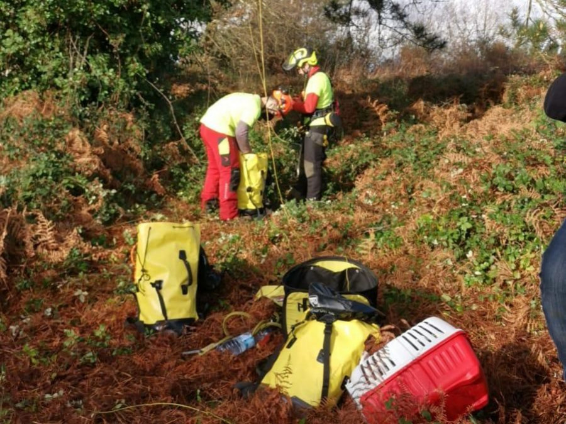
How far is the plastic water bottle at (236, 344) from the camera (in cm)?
387.9
